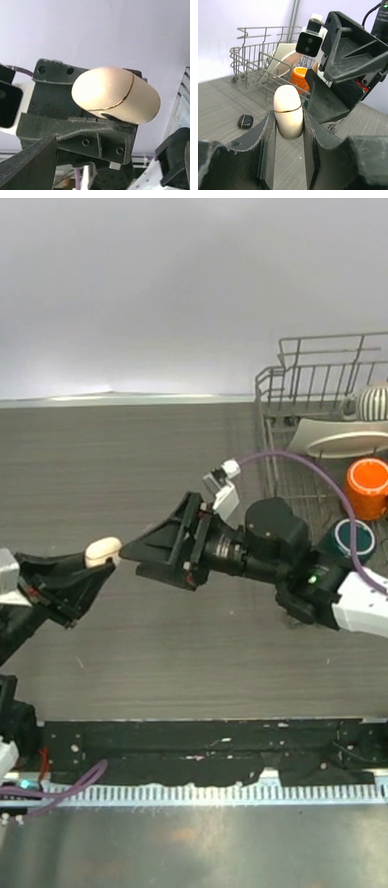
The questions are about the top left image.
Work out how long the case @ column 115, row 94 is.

0.052 metres

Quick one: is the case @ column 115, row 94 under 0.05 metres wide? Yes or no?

yes

